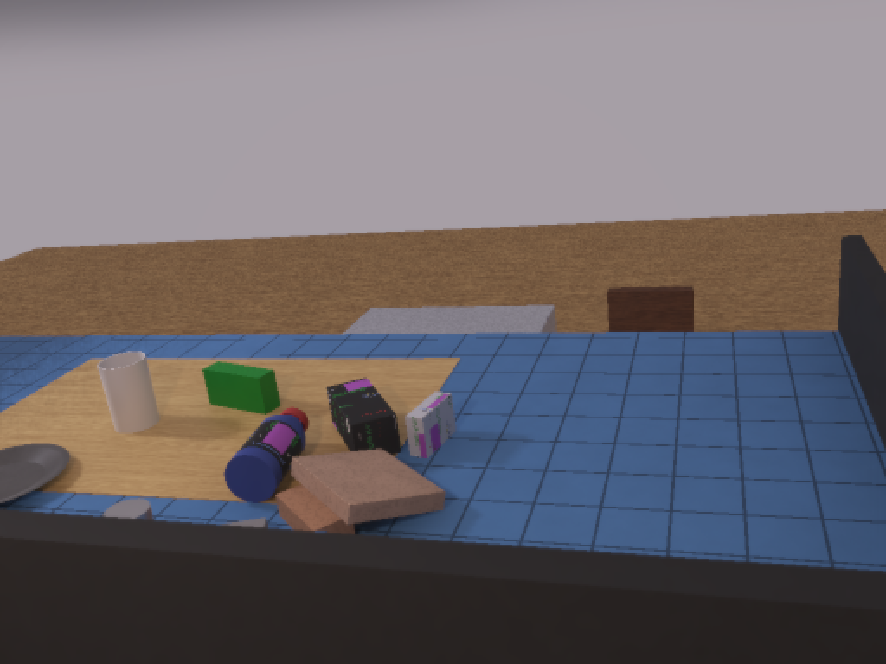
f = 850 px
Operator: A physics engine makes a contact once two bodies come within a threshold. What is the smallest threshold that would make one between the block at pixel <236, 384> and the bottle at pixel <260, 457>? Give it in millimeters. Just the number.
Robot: 82
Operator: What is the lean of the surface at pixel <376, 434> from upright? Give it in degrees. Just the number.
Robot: 0
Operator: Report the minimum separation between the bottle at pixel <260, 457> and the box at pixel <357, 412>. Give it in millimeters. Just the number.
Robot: 28
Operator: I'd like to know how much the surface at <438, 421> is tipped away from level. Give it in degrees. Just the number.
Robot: 90
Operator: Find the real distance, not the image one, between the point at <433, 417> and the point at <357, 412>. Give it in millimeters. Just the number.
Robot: 73
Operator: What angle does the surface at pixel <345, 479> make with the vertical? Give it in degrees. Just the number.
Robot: 75
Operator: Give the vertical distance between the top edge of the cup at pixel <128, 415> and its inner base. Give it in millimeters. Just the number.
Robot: 72
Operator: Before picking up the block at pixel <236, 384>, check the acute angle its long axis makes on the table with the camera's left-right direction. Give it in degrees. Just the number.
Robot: 32
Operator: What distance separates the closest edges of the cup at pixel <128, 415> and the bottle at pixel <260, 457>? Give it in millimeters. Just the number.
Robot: 176
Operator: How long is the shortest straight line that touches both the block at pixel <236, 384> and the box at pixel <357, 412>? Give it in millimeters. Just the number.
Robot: 86
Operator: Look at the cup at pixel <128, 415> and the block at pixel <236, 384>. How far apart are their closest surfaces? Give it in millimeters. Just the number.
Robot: 55
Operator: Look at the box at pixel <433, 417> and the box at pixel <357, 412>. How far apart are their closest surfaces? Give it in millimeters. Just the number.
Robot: 11
